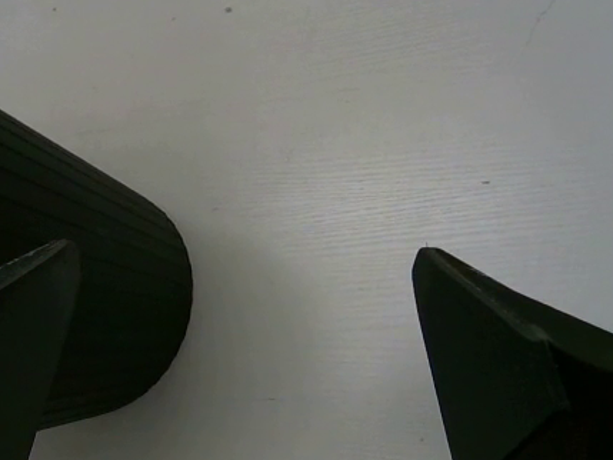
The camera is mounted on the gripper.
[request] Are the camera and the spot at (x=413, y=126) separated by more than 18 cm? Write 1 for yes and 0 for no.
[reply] 1
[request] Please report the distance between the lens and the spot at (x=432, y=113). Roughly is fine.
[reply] 41 cm
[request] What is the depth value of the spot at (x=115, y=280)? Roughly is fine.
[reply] 33 cm
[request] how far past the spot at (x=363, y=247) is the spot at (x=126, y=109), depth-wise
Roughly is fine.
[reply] 10 cm
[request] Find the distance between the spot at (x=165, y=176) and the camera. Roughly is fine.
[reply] 47 cm
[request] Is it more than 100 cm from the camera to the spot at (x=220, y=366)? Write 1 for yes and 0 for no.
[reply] 0
